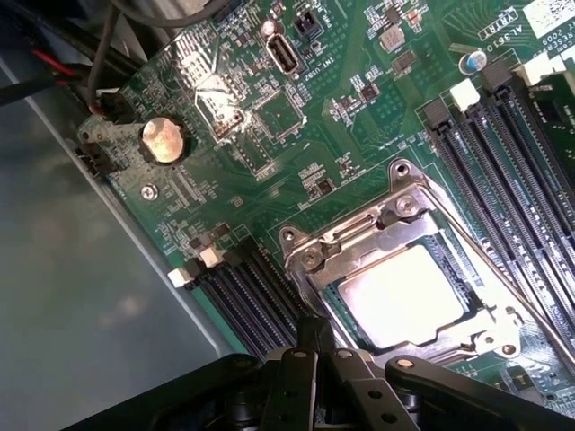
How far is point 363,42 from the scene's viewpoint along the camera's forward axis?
13.1cm

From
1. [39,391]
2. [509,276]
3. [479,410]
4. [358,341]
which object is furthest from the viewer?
[358,341]

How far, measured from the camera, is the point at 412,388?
0.094 m

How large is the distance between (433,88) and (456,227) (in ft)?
0.172

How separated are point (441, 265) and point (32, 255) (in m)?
0.157

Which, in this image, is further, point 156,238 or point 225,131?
point 156,238

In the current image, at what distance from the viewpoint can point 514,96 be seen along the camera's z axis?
0.125m

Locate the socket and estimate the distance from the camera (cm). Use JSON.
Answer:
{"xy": [400, 286], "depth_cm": 15.0}

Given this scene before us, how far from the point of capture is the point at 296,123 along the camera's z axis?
14.6cm

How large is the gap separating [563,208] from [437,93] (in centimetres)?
6.5

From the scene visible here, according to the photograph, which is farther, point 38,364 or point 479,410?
point 38,364

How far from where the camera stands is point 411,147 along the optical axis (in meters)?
0.139

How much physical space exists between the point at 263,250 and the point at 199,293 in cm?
4.2

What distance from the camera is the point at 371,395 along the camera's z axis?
85 millimetres

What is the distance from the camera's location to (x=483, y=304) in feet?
0.483

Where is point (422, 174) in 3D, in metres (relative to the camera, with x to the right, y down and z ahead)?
(0.054, -0.018, 0.140)

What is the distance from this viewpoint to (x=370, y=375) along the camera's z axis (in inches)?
3.74

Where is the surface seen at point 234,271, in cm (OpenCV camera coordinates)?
(-2.5, 2.5, 16.8)
